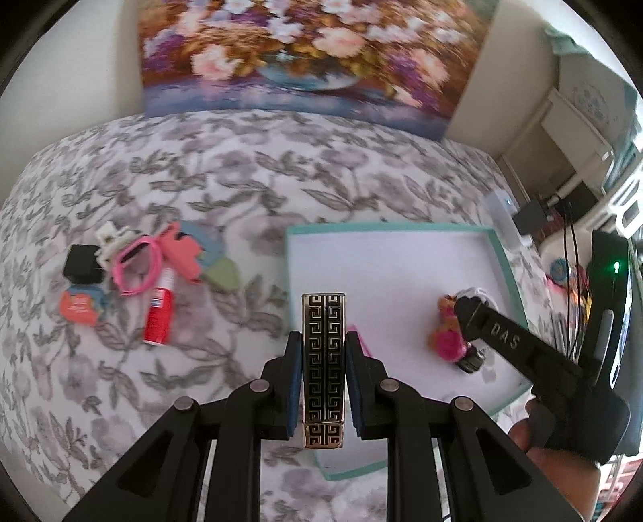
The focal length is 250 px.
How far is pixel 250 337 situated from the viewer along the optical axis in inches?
8.41

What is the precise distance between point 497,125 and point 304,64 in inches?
18.90

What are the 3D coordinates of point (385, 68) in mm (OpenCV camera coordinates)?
(109, -344, 292)

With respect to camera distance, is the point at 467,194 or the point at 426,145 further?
the point at 426,145

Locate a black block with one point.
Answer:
(80, 265)

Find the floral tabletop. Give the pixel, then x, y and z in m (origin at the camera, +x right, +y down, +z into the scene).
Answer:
[225, 169], at (-0.124, -0.140, 0.285)

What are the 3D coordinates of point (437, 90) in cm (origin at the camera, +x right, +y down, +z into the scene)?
(21.0, -33.4, 31.3)

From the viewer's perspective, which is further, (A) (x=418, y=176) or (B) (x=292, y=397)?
(A) (x=418, y=176)

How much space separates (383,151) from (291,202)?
0.191 m

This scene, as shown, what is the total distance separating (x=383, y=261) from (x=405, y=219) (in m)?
0.079

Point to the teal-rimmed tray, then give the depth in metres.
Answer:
[386,230], 0.261 metres

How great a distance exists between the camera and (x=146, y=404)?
167 millimetres

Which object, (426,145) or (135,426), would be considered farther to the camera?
(426,145)

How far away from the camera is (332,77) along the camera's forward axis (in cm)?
31.1

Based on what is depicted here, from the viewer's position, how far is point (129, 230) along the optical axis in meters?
0.203

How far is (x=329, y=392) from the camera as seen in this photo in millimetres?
106

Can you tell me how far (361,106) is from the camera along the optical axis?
0.357m

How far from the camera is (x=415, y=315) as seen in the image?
247 mm

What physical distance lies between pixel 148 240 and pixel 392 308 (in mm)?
260

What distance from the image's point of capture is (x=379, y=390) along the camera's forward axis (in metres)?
0.074

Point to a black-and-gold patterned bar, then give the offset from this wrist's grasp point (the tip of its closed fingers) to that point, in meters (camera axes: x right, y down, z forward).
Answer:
(324, 361), offset (0.002, 0.005, -0.022)
